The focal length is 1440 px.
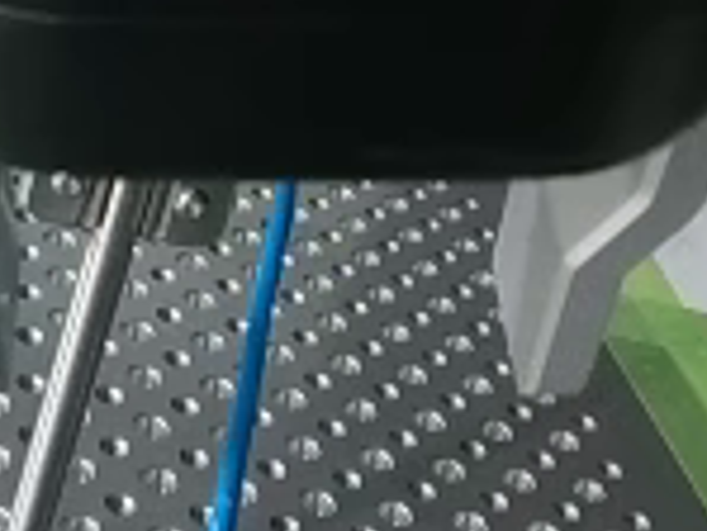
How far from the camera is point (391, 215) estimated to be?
1.606ft

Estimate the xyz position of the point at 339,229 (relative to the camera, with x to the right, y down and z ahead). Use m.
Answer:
(-0.005, -0.012, 0.469)

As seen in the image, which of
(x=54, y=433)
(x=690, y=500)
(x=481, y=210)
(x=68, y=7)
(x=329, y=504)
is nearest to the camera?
(x=68, y=7)

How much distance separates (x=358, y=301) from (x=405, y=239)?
0.165ft

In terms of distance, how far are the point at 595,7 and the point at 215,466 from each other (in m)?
0.267

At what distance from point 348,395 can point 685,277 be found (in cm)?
18.3

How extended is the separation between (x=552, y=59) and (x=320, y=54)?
0.015 metres

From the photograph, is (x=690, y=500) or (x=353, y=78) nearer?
(x=353, y=78)

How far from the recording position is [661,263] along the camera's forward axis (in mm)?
533

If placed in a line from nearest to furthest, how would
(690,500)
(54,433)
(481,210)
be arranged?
(54,433) → (690,500) → (481,210)

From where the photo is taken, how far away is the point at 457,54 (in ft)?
0.304

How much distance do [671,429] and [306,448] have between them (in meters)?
0.123

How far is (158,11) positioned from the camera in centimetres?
8.8

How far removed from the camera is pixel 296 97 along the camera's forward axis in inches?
3.69

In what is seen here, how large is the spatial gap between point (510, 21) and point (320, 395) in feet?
0.984

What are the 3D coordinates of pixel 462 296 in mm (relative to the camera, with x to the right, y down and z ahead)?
(34, 10, 459)

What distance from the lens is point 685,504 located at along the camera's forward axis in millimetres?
403

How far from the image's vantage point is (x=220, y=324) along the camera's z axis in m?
0.399

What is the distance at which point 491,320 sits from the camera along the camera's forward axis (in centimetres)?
45.0

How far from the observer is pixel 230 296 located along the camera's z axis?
1.357 ft

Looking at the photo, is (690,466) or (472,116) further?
(690,466)

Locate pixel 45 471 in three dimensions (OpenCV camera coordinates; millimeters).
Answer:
(-53, 36, 246)

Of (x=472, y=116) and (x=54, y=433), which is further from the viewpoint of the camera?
(x=54, y=433)
